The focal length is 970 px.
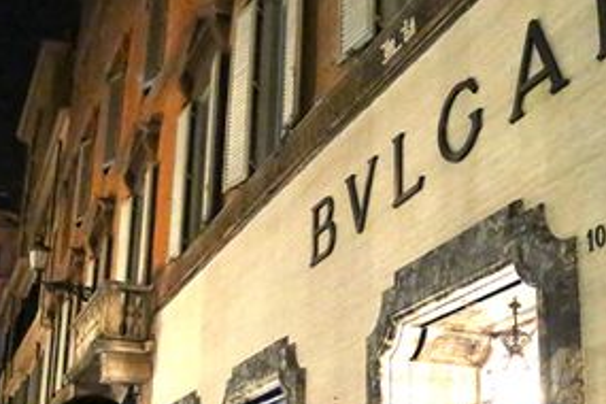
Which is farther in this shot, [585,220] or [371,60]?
[371,60]

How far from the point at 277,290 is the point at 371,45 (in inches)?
109

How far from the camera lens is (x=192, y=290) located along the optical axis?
13.2 meters

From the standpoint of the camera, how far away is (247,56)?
1193 cm

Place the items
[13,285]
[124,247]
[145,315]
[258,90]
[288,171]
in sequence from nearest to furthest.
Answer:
1. [288,171]
2. [258,90]
3. [145,315]
4. [124,247]
5. [13,285]

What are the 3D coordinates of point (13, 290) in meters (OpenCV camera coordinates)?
(-11.38, 3.47, 37.61)

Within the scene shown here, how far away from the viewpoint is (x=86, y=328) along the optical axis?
1615cm

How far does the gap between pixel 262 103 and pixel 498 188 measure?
602 cm

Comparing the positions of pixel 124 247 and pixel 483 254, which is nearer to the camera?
pixel 483 254

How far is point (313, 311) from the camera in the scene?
907 centimetres

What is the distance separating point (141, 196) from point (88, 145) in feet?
27.0

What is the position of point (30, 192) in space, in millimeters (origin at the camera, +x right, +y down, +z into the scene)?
(-10813, -368, 38270)

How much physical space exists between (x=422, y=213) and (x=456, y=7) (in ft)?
5.03

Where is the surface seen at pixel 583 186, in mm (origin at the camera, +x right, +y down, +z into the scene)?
(1588, -86, 5531)

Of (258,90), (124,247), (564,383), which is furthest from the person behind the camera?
(124,247)

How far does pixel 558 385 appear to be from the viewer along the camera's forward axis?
540 centimetres

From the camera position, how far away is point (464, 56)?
707 centimetres

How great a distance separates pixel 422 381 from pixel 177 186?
25.3 ft

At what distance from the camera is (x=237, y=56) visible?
12.3 meters

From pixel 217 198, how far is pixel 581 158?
25.4 ft

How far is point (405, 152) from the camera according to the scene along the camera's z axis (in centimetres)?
772

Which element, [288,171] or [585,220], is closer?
[585,220]

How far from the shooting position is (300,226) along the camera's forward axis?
9660 mm
